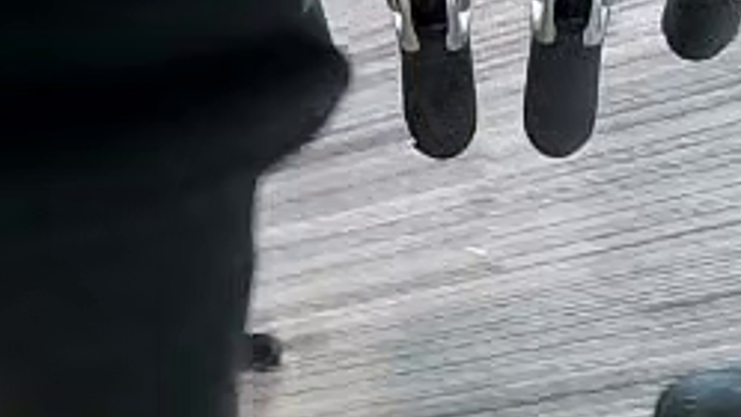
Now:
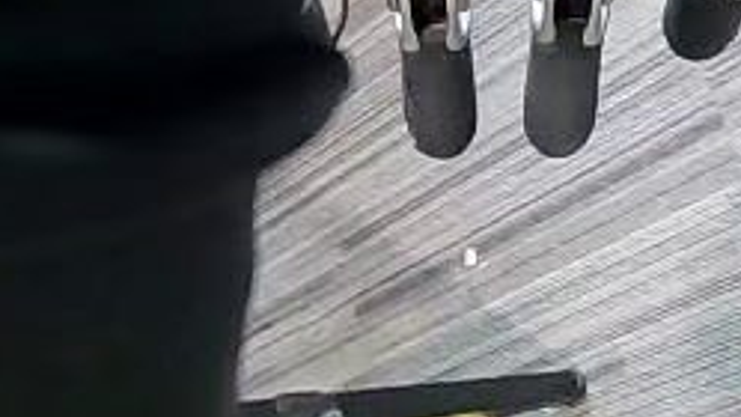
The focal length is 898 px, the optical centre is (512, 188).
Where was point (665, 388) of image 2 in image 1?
[362, 370]
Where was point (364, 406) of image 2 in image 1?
hidden
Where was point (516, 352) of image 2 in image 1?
hidden
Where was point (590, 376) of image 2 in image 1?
[289, 345]
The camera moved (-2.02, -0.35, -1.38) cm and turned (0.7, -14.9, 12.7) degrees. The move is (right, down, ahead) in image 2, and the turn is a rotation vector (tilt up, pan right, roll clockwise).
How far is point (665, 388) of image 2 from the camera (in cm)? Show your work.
Same point in image 1: (362, 370)
Lens distortion: small
Corrected for the turn = (362, 370) rotated by (-0.7, 14.9, -12.7) degrees = (640, 383)
Disparity in x = 640 − 665 = -25 px
Pixels from centre = 640 − 512 = 128 px
Depth = (focal length × move right − pixels from centre × move ahead) / disparity = (898 × (-2.02) − 128 × (-1.38)) / (-25) = (-1813.96 − (-176.64)) / (-25) = -1637.32 / (-25) = 65.5 cm
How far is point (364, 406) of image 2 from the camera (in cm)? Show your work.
Same point in image 1: hidden, so can't triangulate
Estimated depth ≈ 51.8 cm
